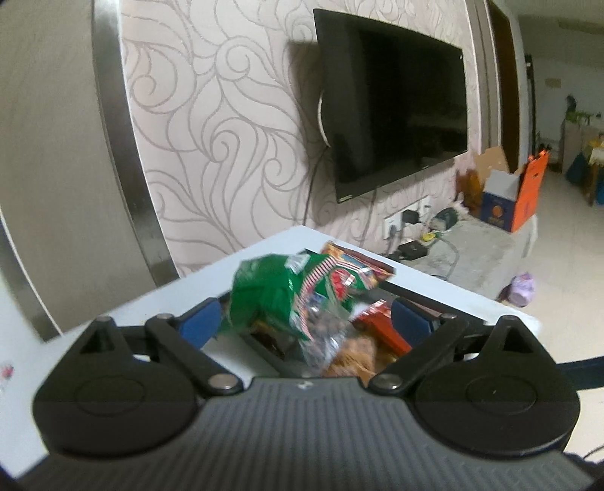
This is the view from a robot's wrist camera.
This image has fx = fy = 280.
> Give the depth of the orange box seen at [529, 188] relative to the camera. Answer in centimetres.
105.6 centimetres
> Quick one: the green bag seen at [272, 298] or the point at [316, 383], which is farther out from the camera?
the green bag seen at [272, 298]
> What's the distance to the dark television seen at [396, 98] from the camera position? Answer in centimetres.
78.2 centimetres
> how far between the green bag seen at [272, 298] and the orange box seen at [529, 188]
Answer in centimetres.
141.9 centimetres
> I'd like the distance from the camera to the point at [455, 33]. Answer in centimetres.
108.5 centimetres
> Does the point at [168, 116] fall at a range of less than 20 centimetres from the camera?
no
